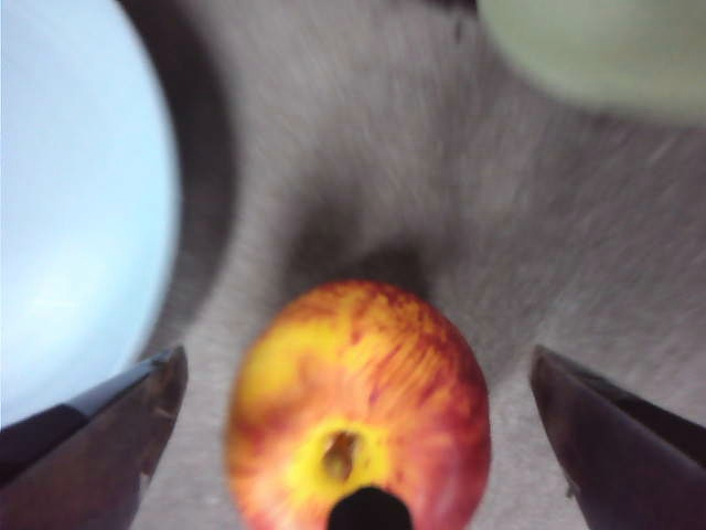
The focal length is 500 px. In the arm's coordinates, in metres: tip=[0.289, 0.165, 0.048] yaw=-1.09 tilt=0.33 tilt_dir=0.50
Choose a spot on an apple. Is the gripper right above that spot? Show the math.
Apple: pixel (359, 403)
Where the gripper would land: (361, 359)
Gap right in the image ≈ 0.000 m
Gap up in the image ≈ -0.004 m
Image right, in the arm's axes = (cos(yaw), sin(yaw)) = (cos(-1.09), sin(-1.09)) = (0.462, -0.887)
Image up, in the arm's axes = (-sin(yaw), cos(yaw)) = (0.887, 0.462)
Move = gap right × image right + gap up × image up = 0.000 × (0.462, -0.887) + (-0.004) × (0.887, 0.462) = (-0.004, -0.002) m
New position = tip + move = (0.289, 0.165) + (-0.004, -0.002) = (0.285, 0.163) m
Distance to move = √((-0.004)² + (-0.002)²) = 0.004 m
Lined up (within 0.02 m)? 0.004 < 0.02, so yes
